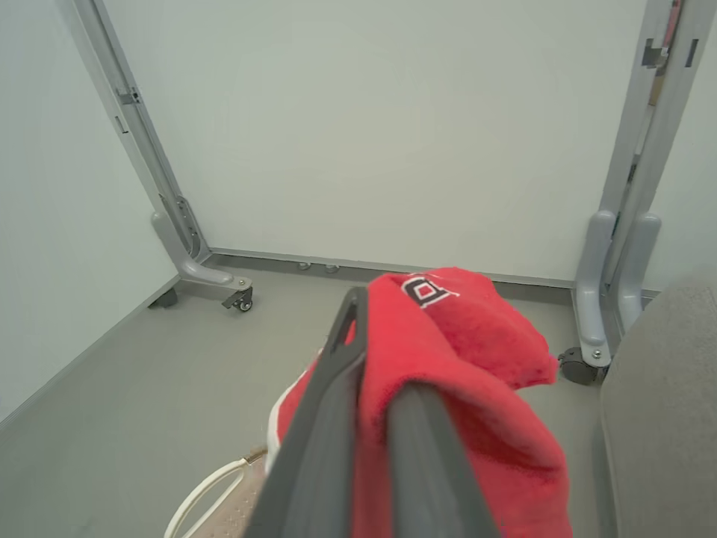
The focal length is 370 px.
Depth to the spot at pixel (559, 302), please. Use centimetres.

80

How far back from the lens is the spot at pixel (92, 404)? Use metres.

0.75

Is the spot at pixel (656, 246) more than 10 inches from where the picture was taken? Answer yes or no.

yes

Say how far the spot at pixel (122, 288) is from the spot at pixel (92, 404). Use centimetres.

25

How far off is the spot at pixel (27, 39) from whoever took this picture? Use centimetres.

59

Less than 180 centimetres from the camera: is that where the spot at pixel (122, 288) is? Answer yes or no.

yes

